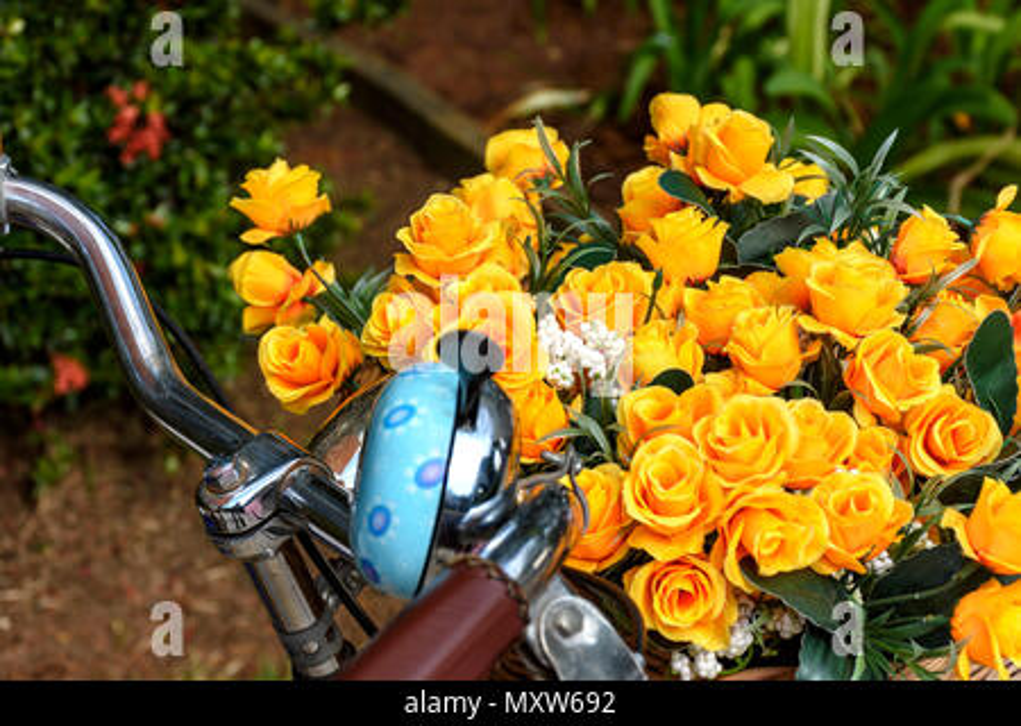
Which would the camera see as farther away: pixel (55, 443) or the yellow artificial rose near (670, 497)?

pixel (55, 443)

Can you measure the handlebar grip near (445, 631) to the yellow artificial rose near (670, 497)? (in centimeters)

16.1

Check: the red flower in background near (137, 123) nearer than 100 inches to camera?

yep

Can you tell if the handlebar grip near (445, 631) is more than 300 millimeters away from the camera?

yep

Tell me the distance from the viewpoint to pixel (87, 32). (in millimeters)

1600

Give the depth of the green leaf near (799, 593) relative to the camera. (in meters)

0.714

